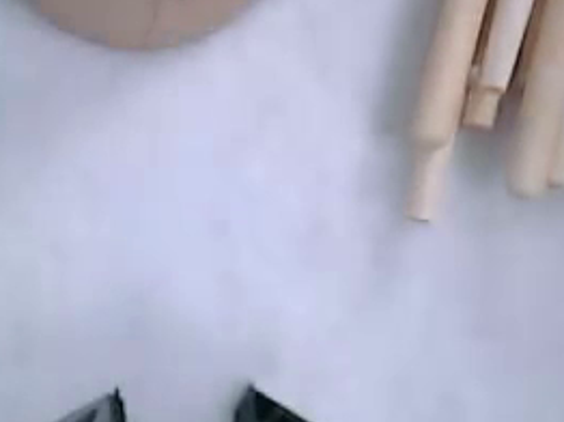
Operator: At what distance from the camera does the point at [343, 132] appear in centimeters? No need to be exact. Format: JSON
Robot: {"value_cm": 15}
Operator: If I'm looking through this camera, how far away is the point at [11, 20] in centimeters? No need to be exact. Format: JSON
Robot: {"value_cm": 16}
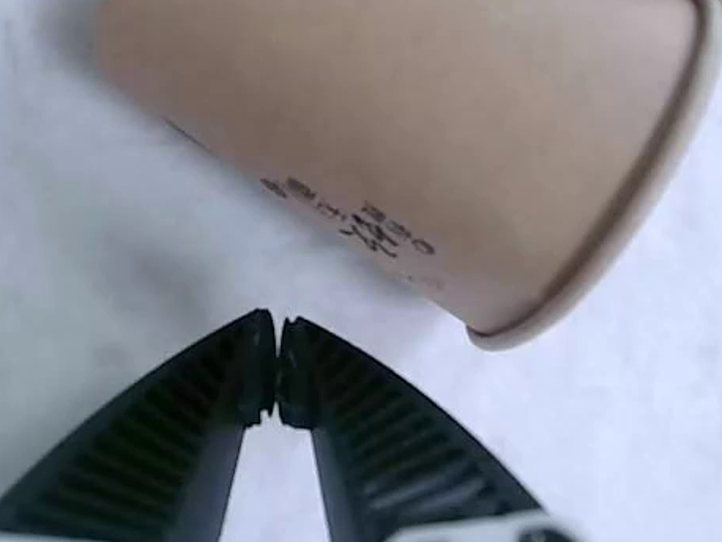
Operator: At what distance from the camera does the point at [322, 161] appear in centimeters? No need to be exact. Format: JSON
Robot: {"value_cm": 12}
Operator: If I'm looking through this camera, how far away is the point at [691, 525] in centimeters? No need to be exact. Format: JSON
Robot: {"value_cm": 18}
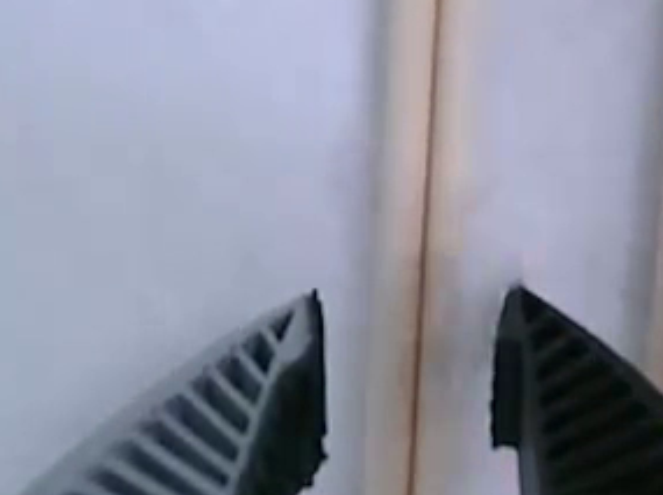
Operator: At what distance from the camera does the point at [340, 368] appear in centimeters? No need to be exact. Format: JSON
Robot: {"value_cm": 14}
Operator: If I'm looking through this camera, how far away is the point at [343, 342] in centimeters? No need to be exact. Format: JSON
Robot: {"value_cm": 14}
